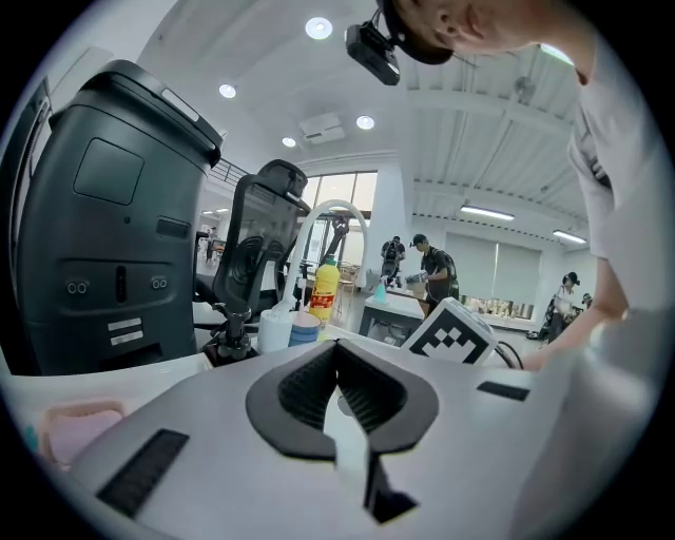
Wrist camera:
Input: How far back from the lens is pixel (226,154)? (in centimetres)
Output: 380.8 centimetres
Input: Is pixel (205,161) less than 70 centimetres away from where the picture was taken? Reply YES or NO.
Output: YES
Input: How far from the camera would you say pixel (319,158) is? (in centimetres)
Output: 493.0 centimetres
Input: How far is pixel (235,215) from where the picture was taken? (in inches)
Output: 23.0 inches
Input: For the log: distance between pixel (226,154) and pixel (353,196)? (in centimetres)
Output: 452.4 centimetres
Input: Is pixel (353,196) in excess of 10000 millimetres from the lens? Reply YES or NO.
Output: NO
